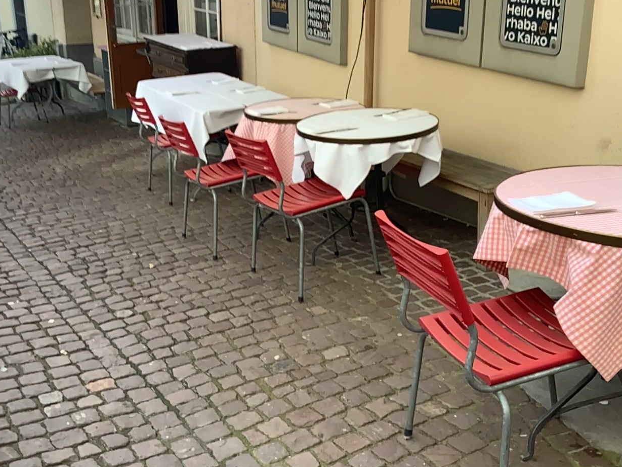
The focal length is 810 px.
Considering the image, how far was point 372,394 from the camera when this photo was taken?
283cm

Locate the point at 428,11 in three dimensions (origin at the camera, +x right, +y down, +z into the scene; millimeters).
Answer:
(698, -1312, 4737)

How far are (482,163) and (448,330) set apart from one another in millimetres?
2524

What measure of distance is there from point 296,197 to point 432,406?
4.87ft

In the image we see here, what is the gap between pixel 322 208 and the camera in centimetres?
386

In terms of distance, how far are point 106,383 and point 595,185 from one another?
6.09ft

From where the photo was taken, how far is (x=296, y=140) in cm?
392

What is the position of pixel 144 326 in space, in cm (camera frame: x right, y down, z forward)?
(-73, 41, 355)

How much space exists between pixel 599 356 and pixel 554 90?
2179mm

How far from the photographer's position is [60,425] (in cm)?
273

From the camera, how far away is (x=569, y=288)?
2045 millimetres

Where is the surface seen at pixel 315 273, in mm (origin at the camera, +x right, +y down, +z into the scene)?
(21, 199, 4069)

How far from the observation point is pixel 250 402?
284cm

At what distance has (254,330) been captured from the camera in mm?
3448

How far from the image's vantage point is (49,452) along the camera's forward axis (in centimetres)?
256

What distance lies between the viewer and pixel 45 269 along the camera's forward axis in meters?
4.37
